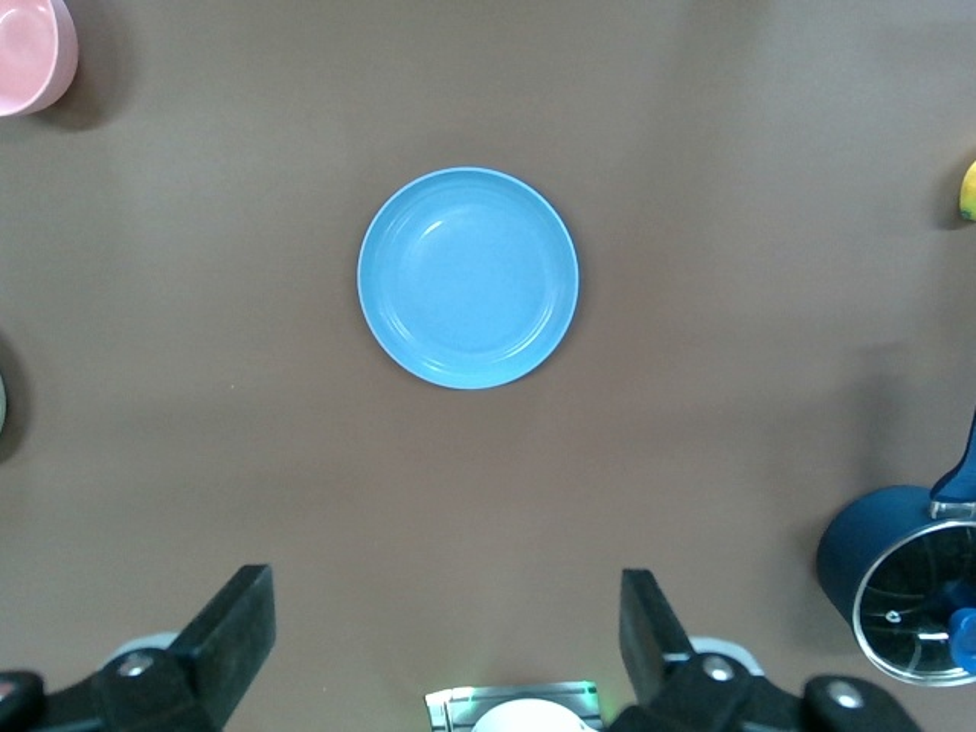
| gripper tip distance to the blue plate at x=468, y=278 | 41.2 cm. |
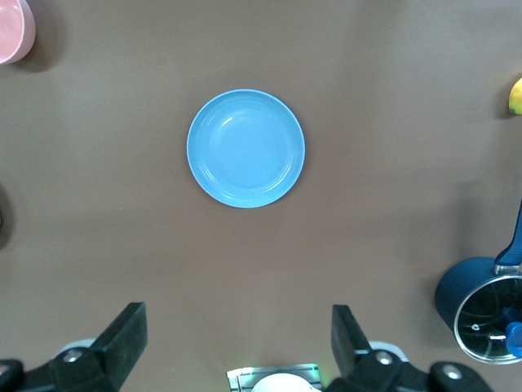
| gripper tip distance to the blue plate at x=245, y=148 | 41.3 cm. |
